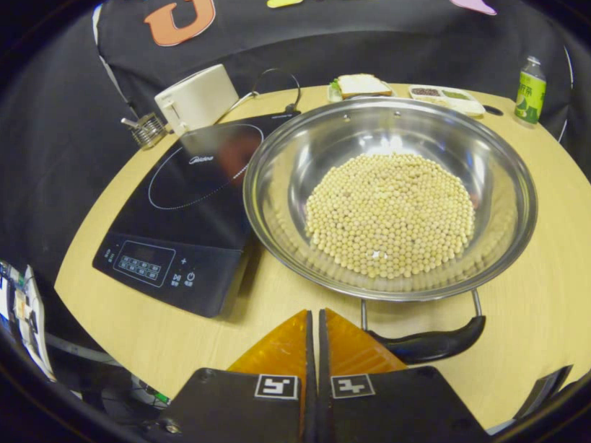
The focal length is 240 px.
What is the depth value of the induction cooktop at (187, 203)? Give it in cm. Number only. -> 25.8
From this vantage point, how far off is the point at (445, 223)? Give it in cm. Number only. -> 19.6
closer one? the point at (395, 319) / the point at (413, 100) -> point at (395, 319)
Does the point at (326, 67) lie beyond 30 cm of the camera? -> Yep.
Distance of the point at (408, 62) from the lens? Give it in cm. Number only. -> 48.3
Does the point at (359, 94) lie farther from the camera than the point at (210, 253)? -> Yep.
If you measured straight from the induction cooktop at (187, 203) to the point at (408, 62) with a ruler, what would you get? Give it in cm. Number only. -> 73.6
